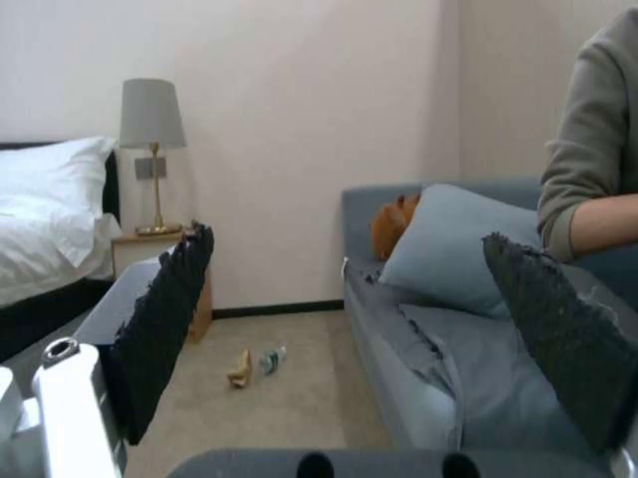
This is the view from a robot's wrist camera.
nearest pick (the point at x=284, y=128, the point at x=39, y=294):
the point at x=39, y=294
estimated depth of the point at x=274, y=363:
1427 mm
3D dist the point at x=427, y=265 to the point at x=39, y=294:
1446 mm
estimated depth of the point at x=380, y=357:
896 mm
